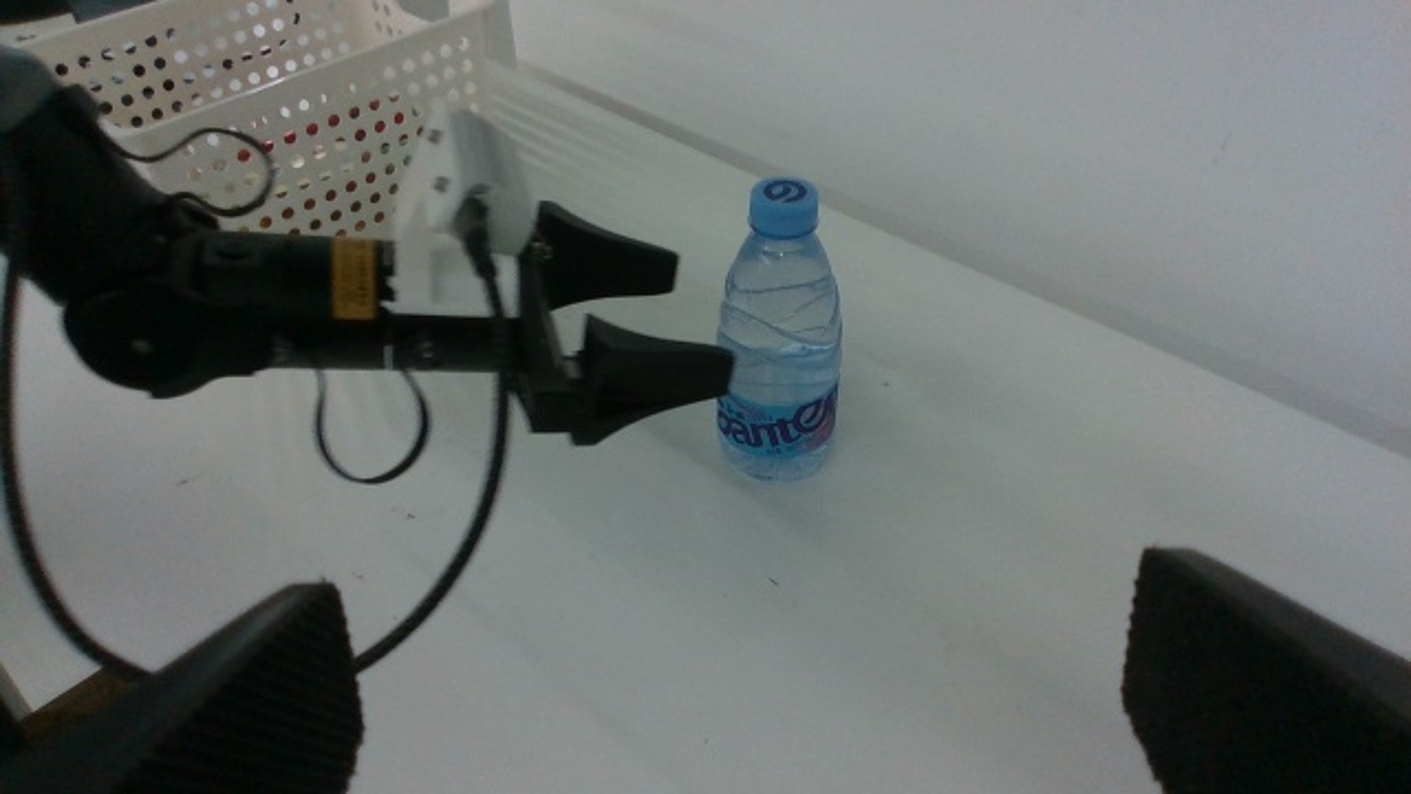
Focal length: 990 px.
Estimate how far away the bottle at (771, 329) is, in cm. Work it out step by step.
Real size ≈ 6.0 cm
Edges: (719, 329), (841, 329)
Apparent size = 841 - 719 = 122 px
Distance from the camera = focal length · real size / apparent size = 990 · 6.0 / 122 = 48.7 cm
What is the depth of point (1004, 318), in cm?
64.2
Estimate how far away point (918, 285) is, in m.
0.670
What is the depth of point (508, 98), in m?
0.855
